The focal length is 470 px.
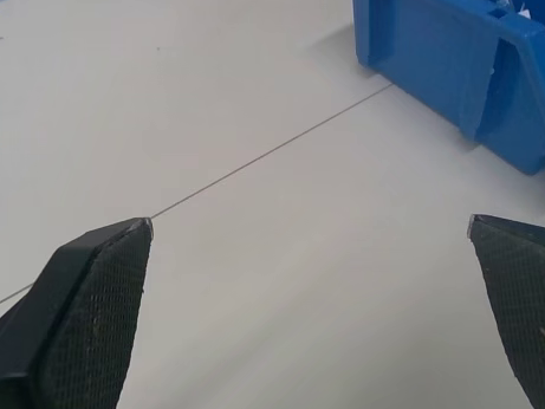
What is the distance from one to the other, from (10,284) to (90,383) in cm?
21.1

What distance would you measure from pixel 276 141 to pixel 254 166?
0.077 ft

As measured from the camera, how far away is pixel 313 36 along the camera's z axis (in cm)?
34.9

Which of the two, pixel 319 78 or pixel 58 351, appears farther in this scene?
pixel 319 78

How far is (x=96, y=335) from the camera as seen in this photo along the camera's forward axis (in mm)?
72

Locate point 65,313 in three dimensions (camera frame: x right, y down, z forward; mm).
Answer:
(-28, 15, 64)

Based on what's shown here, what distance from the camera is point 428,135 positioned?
0.270 m

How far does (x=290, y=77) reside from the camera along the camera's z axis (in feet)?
1.060

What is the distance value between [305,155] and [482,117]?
0.097 metres

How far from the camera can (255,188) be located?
0.260 meters

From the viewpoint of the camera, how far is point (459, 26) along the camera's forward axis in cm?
22.2

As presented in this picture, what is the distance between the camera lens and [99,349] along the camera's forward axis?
7.3 cm

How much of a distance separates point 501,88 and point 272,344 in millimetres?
161

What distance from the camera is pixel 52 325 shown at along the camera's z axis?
0.061 m

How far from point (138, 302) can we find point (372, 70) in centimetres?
26.4

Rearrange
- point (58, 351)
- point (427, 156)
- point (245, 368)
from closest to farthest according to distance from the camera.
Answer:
1. point (58, 351)
2. point (245, 368)
3. point (427, 156)

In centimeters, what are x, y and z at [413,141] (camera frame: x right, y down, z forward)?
(8.2, -3.7, 26.9)

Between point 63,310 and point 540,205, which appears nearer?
point 63,310

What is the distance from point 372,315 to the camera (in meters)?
0.196

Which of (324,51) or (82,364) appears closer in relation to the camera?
(82,364)

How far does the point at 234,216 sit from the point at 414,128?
0.120 m

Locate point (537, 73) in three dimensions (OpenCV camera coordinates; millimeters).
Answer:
(109, -54, 189)

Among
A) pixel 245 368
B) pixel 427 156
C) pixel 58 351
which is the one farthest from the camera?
pixel 427 156
